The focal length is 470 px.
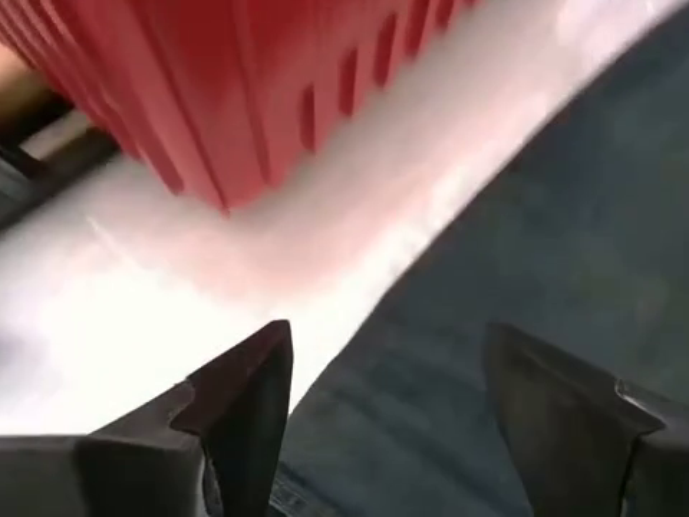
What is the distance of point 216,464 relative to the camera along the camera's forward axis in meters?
0.062

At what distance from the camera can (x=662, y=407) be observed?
0.065 m

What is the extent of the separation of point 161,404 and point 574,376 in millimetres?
65

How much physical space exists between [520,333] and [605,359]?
0.182 m

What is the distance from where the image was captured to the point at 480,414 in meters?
0.232

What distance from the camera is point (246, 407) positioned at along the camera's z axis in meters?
0.073

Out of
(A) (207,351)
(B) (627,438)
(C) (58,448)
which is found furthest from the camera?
(A) (207,351)

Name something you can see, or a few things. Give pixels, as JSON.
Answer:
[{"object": "cloth", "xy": [381, 358]}]

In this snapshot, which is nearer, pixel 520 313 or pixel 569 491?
pixel 569 491

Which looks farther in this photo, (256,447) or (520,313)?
(520,313)

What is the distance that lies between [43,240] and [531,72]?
32.2cm

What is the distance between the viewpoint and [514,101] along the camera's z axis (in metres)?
0.306

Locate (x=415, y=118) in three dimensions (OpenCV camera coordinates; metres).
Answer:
(0.045, -0.089, 0.297)

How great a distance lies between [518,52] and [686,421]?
31.7cm

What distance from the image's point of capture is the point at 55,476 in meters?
0.036

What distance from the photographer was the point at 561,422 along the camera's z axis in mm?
73

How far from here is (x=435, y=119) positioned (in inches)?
11.73

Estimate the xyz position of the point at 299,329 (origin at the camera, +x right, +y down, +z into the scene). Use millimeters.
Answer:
(-24, 37, 245)
